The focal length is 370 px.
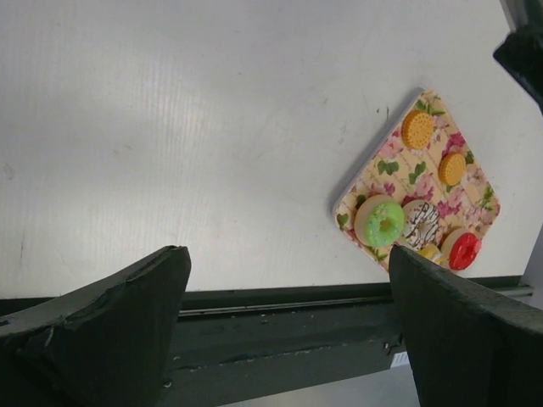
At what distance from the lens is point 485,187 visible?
570mm

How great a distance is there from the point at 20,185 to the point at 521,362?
13.75 inches

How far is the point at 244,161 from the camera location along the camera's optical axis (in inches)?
15.15

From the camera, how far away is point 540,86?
0.14m

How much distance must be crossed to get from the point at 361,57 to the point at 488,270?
0.49 meters

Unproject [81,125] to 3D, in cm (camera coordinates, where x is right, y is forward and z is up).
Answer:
(-15.6, 31.2, 6.4)

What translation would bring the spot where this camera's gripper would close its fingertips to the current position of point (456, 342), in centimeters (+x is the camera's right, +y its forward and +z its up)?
(3.8, -6.4, -1.3)

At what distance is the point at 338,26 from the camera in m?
0.39

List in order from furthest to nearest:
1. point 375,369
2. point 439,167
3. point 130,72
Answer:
1. point 375,369
2. point 439,167
3. point 130,72

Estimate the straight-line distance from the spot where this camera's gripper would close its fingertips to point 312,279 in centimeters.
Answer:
33.6

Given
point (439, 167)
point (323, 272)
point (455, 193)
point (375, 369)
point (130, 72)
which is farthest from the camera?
point (375, 369)

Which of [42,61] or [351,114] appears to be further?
[351,114]

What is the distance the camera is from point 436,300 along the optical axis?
0.10 m

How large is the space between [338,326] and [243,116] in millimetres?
333

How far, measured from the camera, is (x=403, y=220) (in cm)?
46.8

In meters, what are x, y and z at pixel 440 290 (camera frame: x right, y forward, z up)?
(0.045, 0.094, -0.023)

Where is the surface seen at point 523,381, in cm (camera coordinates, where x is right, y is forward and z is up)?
(4.3, 6.0, -3.1)

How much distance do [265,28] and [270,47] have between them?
0.02 m

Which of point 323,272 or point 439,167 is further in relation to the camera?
point 439,167

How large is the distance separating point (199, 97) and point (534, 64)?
0.893 feet

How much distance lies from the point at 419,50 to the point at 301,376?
462mm

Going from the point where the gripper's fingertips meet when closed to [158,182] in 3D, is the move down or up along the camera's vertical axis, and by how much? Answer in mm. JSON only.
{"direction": "up", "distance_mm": 40}

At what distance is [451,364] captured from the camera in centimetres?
8.8

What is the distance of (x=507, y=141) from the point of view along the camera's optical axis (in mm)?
577

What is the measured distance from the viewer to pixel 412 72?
1.474 feet

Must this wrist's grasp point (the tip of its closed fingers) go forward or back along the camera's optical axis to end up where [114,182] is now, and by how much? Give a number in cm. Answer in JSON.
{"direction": "forward", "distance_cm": 18.6}

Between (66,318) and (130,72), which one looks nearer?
(66,318)
